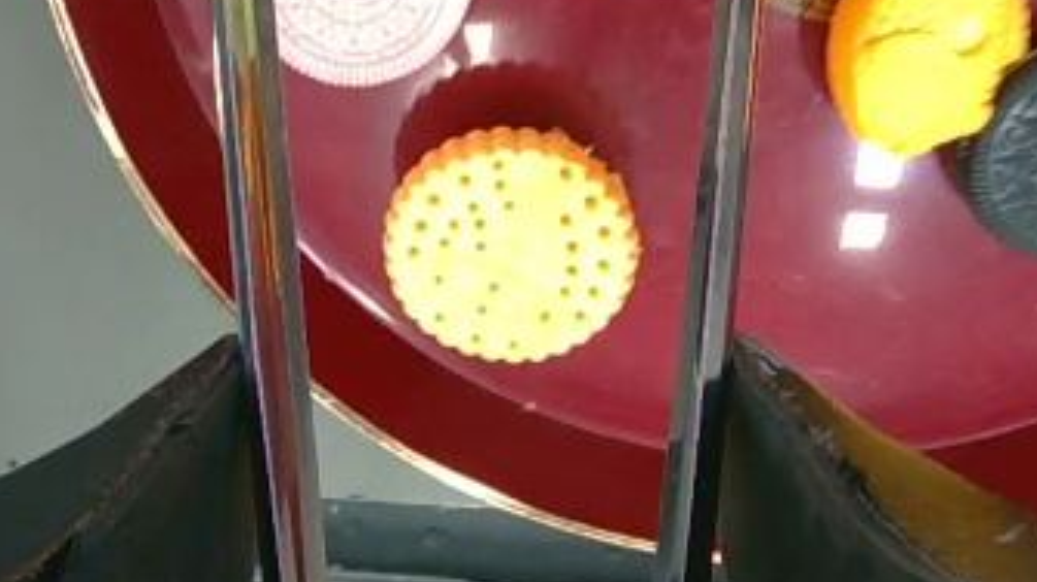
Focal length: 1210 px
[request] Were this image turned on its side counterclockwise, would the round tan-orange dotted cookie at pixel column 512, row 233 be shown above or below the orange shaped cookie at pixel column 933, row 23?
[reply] below
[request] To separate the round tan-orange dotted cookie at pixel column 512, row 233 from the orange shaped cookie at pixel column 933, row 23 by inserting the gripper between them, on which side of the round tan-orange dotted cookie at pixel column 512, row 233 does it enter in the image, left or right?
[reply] right
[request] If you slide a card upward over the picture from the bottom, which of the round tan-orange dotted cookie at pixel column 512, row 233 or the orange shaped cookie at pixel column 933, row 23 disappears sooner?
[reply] the round tan-orange dotted cookie
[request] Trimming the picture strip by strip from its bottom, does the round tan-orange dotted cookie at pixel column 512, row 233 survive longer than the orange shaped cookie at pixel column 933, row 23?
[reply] no
